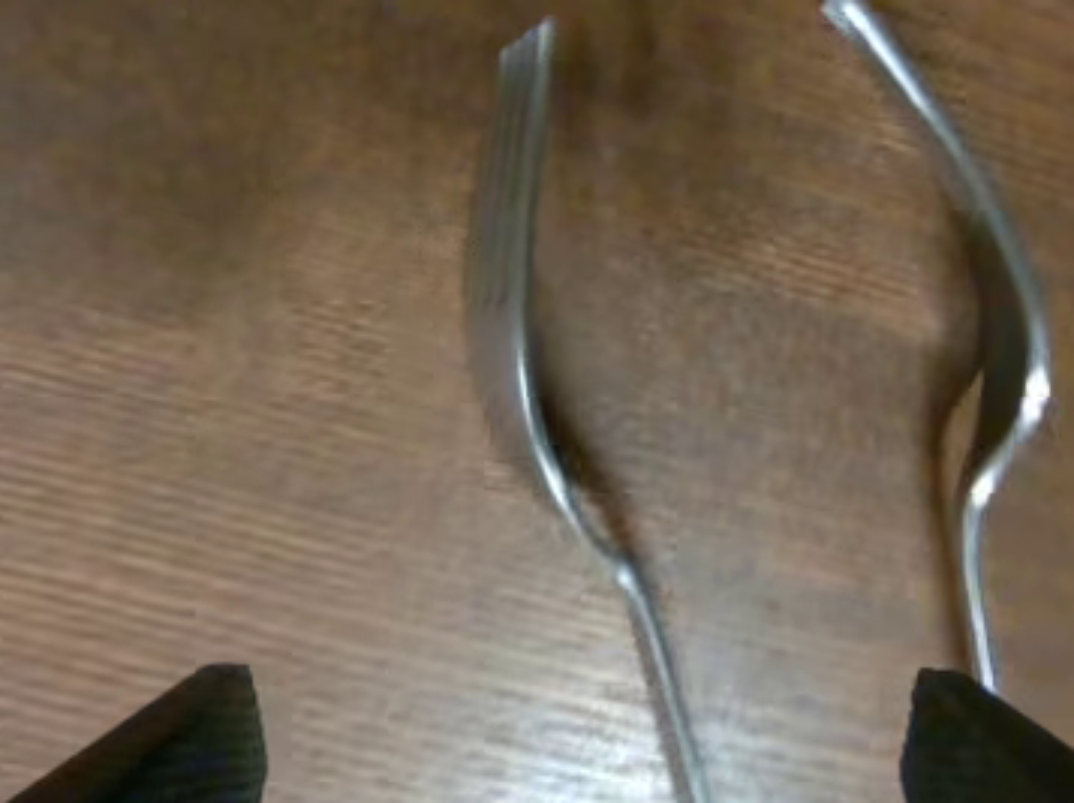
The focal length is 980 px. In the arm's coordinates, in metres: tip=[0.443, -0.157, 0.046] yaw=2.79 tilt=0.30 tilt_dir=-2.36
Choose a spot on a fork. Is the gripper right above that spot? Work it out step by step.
Fork: pixel (515, 139)
Spot straight below the gripper: (527, 532)
Gap right in the image ~ -0.002 m
Gap up in the image ~ 0.058 m
Image right, in the arm's axes = (cos(yaw), sin(yaw)) = (cos(2.79), sin(2.79)) = (-0.939, 0.344)
Image up, in the arm's axes = (-sin(yaw), cos(yaw)) = (-0.344, -0.939)
Move = gap right * image right + gap up * image up = -0.002 * (-0.939, 0.344) + 0.058 * (-0.344, -0.939) = (-0.018, -0.055) m
Goal = tip + move = (0.443, -0.157) + (-0.018, -0.055) = (0.425, -0.212) m
Length of the move = sqrt((-0.018)**2 + (-0.055)**2) = 0.058 m
Lined up (within 0.02 m)? 0.058 >= 0.02, so no
